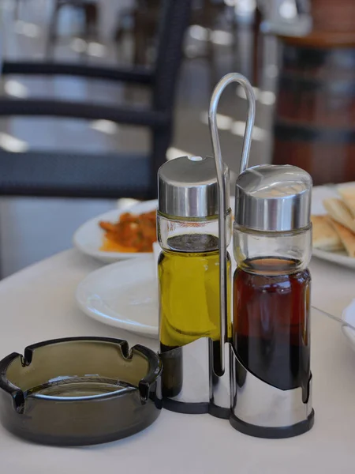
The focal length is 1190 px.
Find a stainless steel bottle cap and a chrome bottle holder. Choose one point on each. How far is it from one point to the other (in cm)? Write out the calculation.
Stainless steel bottle cap: pixel (273, 198), depth ≈ 73.8 cm
Chrome bottle holder: pixel (201, 354), depth ≈ 80.4 cm
Gap across the image ≈ 11.2 cm
Depth gap = 80.4 - 73.8 = 6.6 cm
Straight-line distance = √(gap across the image² + depth gap²) = √(11.2² + 6.6²) = 13.0 cm
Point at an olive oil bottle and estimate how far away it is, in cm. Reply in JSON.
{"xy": [190, 277], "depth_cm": 80.5}
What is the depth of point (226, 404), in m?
0.809
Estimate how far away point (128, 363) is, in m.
0.830
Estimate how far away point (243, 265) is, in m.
0.773
